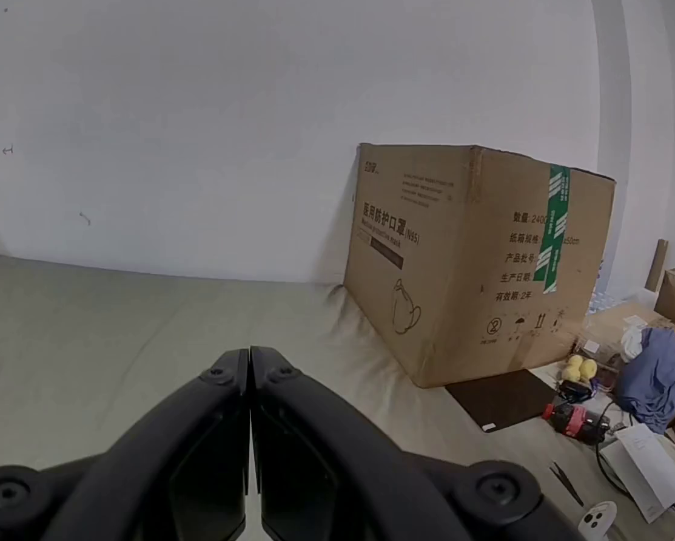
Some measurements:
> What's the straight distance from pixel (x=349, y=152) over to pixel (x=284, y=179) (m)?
About 0.238 metres.
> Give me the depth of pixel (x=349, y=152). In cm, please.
About 111.2 centimetres.
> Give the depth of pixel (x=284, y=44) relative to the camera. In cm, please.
Maybe 92.4 centimetres.
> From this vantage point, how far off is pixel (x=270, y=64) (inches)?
About 36.9 inches.
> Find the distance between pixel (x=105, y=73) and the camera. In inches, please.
Roughly 30.6 inches from the viewpoint.
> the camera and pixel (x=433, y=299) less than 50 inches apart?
yep
